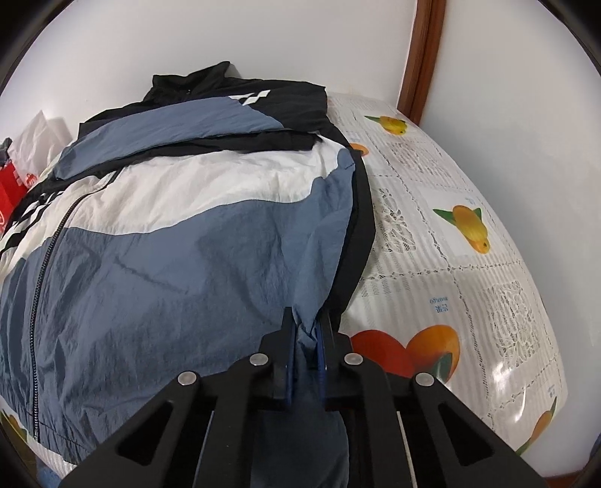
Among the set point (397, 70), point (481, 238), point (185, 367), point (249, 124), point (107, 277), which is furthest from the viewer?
point (397, 70)

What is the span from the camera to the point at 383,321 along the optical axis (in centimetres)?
13.3

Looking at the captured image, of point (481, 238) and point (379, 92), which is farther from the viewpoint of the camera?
point (379, 92)

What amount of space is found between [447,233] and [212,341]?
210 millimetres

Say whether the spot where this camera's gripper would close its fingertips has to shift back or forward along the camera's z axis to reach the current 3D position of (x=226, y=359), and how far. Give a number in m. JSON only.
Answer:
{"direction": "back", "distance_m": 0.024}

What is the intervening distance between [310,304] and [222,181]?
0.15 metres

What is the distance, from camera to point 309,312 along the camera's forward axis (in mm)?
107

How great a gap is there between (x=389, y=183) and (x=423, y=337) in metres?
0.16

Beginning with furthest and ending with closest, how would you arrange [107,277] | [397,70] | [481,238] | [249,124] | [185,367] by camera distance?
1. [397,70]
2. [249,124]
3. [481,238]
4. [107,277]
5. [185,367]

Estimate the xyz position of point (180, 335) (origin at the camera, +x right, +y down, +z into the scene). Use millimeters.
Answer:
(-67, 45, 108)

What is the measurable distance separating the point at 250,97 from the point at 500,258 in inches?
17.17

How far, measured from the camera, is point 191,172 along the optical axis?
0.689 feet

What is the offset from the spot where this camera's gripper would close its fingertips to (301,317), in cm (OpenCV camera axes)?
(-0.2, -0.7, -2.3)

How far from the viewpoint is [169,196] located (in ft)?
0.61

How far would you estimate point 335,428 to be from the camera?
8.5 centimetres

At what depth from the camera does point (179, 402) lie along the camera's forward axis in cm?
5.1

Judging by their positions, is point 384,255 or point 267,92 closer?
point 384,255

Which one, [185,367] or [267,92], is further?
[267,92]

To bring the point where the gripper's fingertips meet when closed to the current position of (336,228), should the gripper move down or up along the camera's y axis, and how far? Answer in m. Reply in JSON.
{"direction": "up", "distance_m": 0.052}

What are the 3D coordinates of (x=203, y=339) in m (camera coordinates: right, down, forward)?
(-0.053, 0.046, 0.110)

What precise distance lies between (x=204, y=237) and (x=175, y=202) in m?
0.06

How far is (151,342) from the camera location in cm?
10.3

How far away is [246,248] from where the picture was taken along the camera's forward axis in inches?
5.80

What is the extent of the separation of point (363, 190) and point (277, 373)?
0.494 ft

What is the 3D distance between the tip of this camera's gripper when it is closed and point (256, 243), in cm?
5.8

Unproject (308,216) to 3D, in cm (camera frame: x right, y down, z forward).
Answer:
(0.4, -2.7, 16.6)

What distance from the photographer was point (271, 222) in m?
0.16
